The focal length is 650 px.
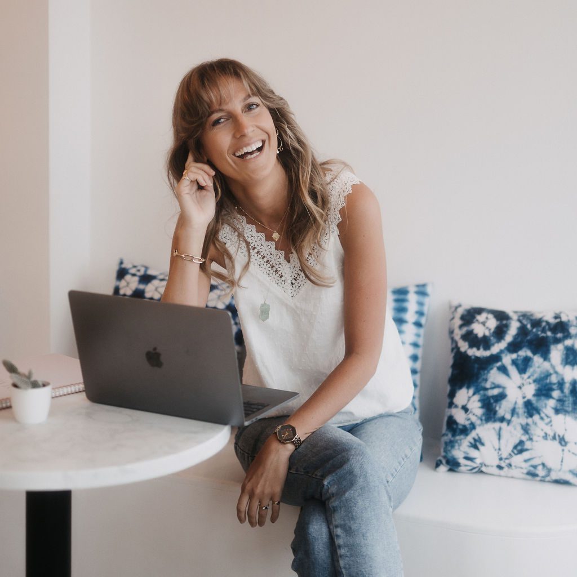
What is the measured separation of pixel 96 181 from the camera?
2520 millimetres

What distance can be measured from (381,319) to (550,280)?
0.75 metres

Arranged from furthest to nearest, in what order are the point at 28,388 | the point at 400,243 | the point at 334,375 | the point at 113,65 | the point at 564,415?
the point at 113,65 > the point at 400,243 > the point at 564,415 > the point at 334,375 > the point at 28,388

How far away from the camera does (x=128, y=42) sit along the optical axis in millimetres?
2408

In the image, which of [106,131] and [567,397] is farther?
[106,131]

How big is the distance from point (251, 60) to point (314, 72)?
0.78 feet

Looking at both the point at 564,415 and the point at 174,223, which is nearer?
the point at 564,415

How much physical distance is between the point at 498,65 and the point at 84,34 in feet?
4.98

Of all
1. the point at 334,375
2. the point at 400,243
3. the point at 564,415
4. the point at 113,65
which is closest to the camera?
the point at 334,375

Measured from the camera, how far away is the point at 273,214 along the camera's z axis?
64.0 inches

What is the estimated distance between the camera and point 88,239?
2555 millimetres

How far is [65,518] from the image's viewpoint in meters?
1.13

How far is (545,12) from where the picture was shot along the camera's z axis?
73.5 inches

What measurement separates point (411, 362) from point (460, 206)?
501 millimetres

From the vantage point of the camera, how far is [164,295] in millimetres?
1527

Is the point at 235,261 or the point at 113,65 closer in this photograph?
the point at 235,261

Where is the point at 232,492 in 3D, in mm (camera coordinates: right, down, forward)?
(-134, 492, 1561)

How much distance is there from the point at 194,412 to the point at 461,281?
3.90 ft

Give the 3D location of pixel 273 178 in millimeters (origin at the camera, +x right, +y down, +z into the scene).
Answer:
(-36, -268, 1577)

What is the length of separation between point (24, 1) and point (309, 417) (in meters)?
1.89

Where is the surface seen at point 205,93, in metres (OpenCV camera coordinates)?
(-0.19, -0.43, 1.44)

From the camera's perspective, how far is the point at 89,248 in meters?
2.56

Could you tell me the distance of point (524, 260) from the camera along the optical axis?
6.38 ft
